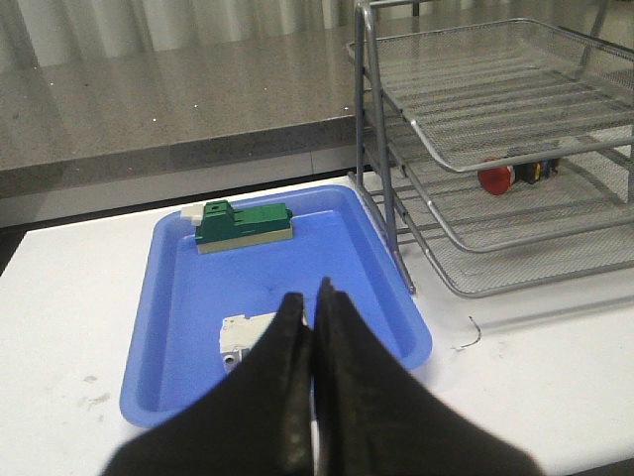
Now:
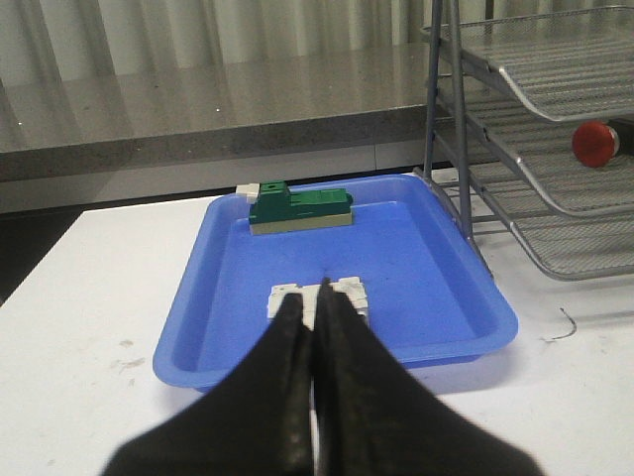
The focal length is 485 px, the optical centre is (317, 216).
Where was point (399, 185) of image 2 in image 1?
[334, 196]
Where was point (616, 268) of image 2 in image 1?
[511, 285]
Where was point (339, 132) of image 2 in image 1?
[276, 143]
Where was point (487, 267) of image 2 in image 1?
[410, 279]
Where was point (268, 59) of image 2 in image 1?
[201, 46]
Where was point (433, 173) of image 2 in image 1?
[365, 177]
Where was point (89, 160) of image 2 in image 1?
[27, 182]
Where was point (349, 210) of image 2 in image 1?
[289, 225]
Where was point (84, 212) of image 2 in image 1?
[27, 234]
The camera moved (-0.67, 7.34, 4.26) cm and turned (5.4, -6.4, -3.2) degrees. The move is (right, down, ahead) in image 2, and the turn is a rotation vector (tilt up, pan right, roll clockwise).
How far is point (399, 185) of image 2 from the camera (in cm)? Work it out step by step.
Same point in image 1: (334, 196)
Lens distortion: small
With the camera's turn undone = (334, 196) rotated by (-5.4, 6.4, 3.2) degrees = (389, 244)
Disparity in y = 244 - 185 = 59 px
Pixels from centre = 244 - 216 = 28 px
Depth = (focal length · move down - pixels from centre · move ahead) / disparity = (485 · 7.34 - 28 · 4.26) / 59 = (3559.9 - 119.28) / 59 = 3440.62 / 59 = 58.3 cm
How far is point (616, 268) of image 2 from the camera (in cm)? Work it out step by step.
Same point in image 1: (511, 285)
Lens distortion: small
With the camera's turn undone = (511, 285) rotated by (-5.4, 6.4, 3.2) degrees = (576, 351)
Disparity in y = 351 - 268 = 83 px
Pixels from centre = 351 - 216 = 135 px
Depth = (focal length · move down - pixels from centre · move ahead) / disparity = (485 · 7.34 - 135 · 4.26) / 83 = (3559.9 - 575.1) / 83 = 2984.8 / 83 = 36.0 cm
